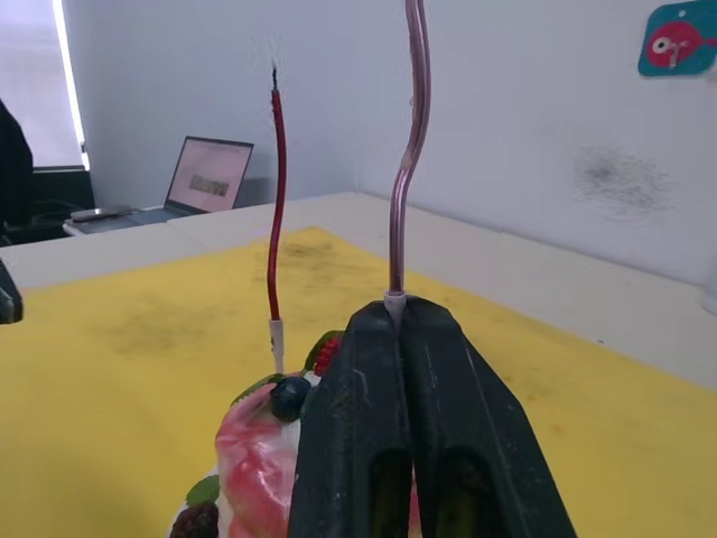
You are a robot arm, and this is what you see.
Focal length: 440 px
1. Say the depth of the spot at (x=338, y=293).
41.5 centimeters
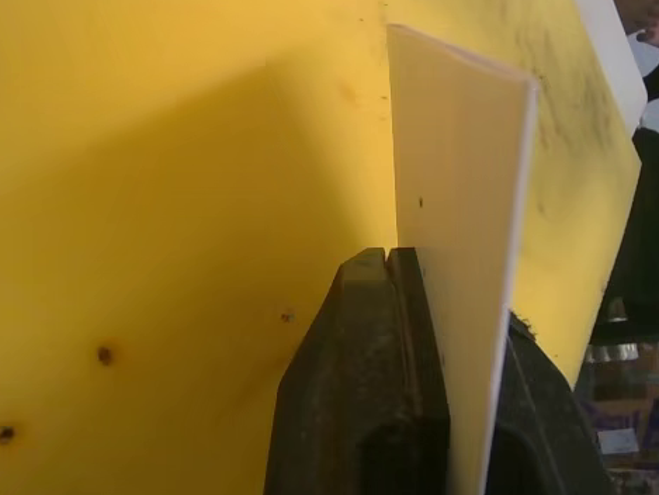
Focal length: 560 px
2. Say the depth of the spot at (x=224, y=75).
11.2 centimeters
